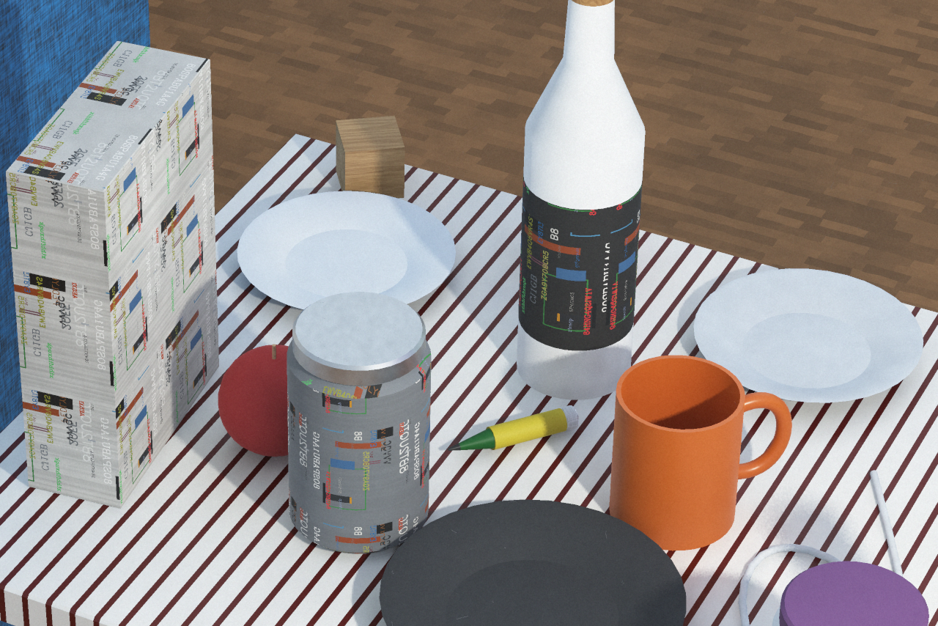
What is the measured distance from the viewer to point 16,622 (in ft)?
6.56

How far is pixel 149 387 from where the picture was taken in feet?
6.74

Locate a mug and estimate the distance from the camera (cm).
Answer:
(684, 448), 198.3 cm

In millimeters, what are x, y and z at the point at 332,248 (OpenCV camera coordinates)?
(-95, -45, 2284)

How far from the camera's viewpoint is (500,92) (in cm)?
387.4

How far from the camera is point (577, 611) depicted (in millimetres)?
1974

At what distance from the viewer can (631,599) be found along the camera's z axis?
197.8 centimetres

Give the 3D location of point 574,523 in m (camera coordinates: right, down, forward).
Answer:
(0.065, 0.130, 2.025)

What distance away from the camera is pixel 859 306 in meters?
2.23

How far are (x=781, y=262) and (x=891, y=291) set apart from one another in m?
0.13

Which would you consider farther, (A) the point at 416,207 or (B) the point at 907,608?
(A) the point at 416,207

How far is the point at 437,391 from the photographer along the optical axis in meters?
2.16

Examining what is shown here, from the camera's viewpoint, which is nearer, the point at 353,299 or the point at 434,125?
the point at 353,299

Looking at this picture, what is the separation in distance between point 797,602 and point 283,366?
41.9 cm

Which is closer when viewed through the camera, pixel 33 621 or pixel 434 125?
pixel 33 621

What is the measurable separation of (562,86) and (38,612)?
17.98 inches

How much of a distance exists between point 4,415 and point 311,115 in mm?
1476

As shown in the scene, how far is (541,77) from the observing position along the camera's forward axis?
390.5cm
